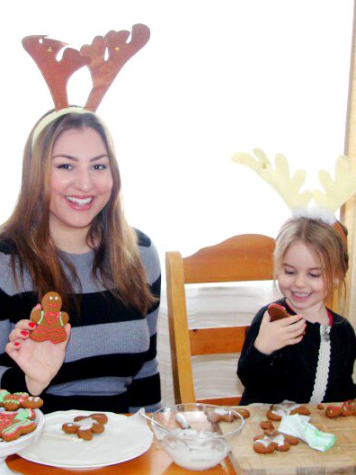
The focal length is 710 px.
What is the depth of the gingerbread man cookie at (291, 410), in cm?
130.3
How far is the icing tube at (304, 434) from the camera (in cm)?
118.3
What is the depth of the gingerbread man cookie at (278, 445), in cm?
115.5
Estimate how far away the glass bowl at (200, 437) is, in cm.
116.8
